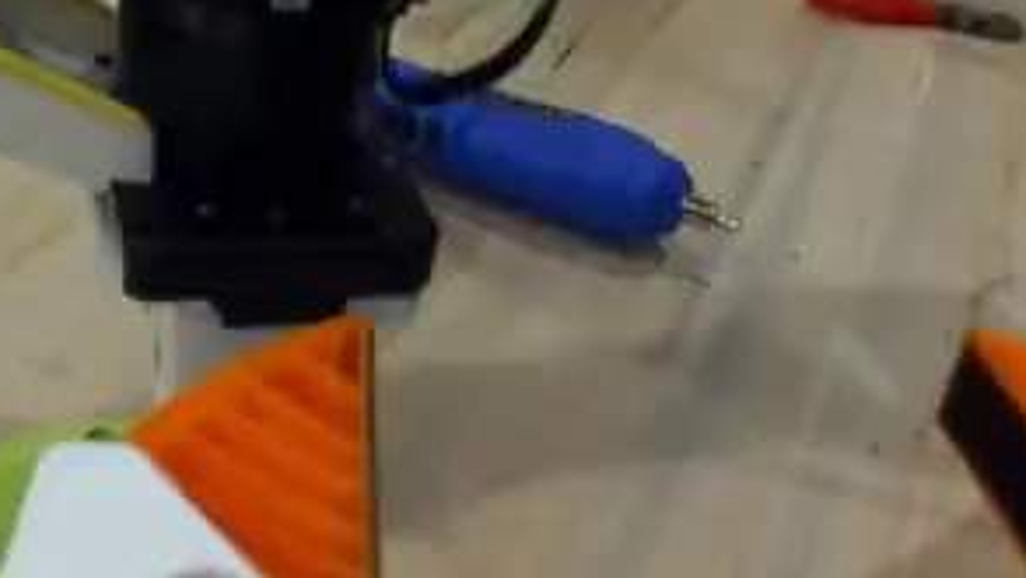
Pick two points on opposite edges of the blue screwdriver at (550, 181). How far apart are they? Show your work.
True span: about 4.6 cm
Endpoints: (538, 220), (573, 113)
Apparent span = sqrt((573 - 538)^2 + (220 - 113)^2) = 113 px
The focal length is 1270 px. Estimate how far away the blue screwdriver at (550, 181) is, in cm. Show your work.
Depth = focal length * true span / apparent span = 1270 * 4.6 / 113 = 51.7 cm
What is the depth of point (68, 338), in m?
0.443
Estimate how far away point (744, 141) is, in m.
0.621
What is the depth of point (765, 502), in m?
0.413
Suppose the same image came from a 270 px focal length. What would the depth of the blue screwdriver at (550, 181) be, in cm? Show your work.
Depth = focal length * true span / apparent span = 270 * 4.6 / 113 = 11.0 cm
